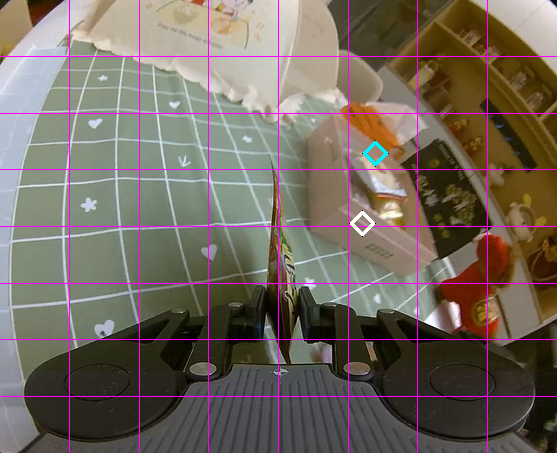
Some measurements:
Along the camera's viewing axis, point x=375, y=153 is 0.42 m out.
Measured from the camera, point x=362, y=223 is 0.28 m away.
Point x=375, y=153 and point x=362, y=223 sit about 0.21 m from each other.
